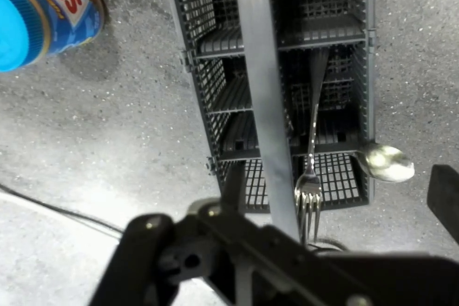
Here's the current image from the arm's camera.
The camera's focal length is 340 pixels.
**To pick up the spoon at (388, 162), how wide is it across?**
3.0 cm

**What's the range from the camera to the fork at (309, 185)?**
29.3 cm

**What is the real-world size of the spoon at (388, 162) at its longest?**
5.5 cm

